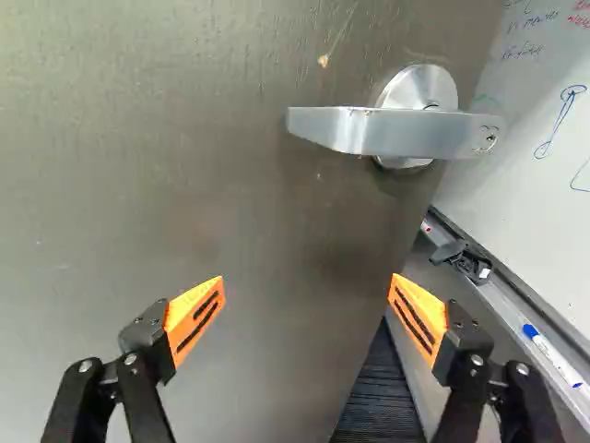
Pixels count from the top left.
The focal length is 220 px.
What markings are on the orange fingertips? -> Dark diagonal stripes
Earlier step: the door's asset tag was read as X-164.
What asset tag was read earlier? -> X-164
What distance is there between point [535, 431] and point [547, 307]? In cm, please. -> 55.2
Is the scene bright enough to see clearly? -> Yes, it's well lit
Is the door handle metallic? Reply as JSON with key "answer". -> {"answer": "yes"}
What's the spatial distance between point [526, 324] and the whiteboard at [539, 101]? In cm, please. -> 51.6
